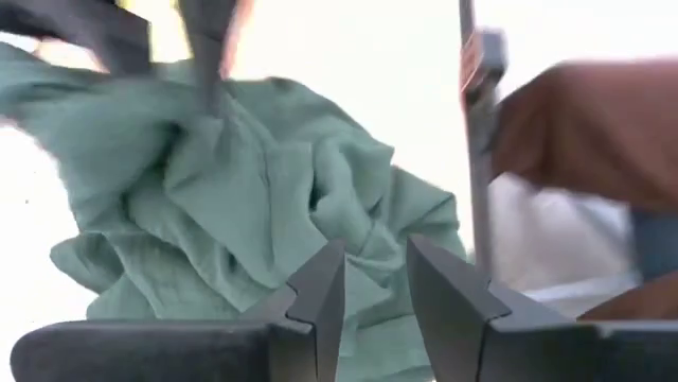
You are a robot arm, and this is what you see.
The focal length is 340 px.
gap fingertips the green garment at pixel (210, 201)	13.1 cm
